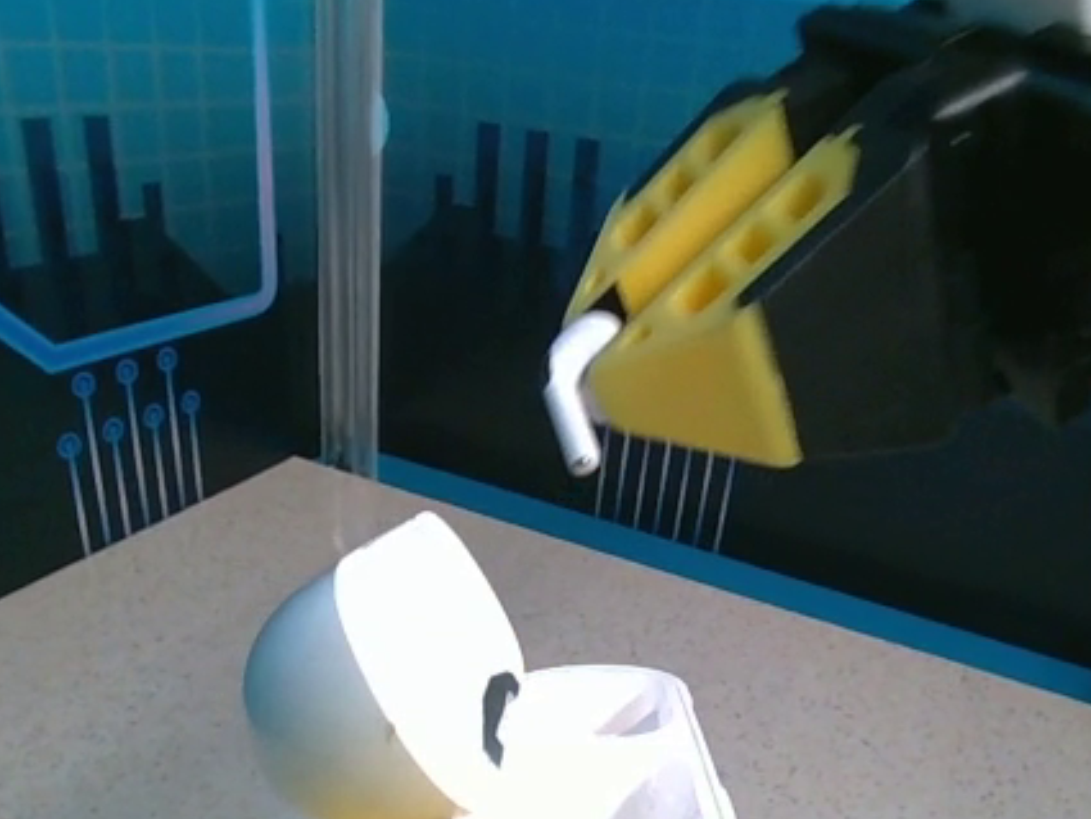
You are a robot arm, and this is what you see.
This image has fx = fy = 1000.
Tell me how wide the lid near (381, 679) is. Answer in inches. Probably around 1.0 inches.
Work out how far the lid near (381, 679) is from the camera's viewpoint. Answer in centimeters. Somewhere near 7.4 centimeters.
